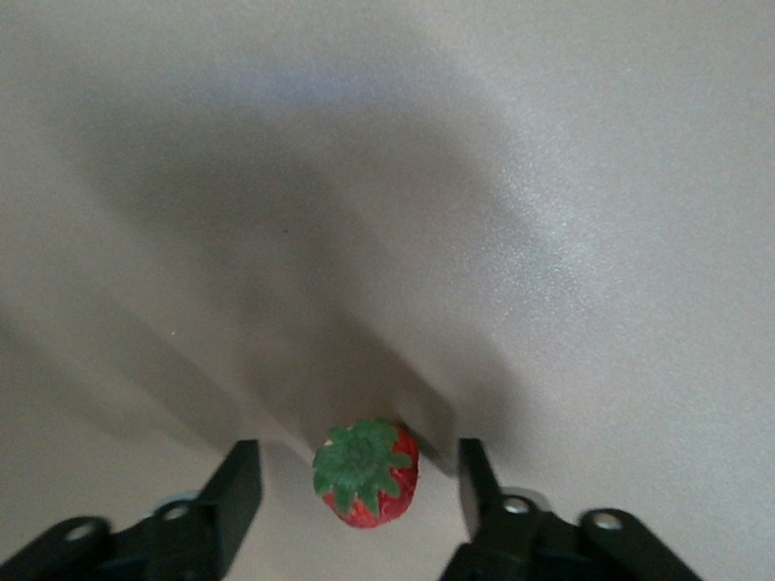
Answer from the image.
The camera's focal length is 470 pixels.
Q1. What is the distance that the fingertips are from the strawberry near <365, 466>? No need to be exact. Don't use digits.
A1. Thirty-two millimetres

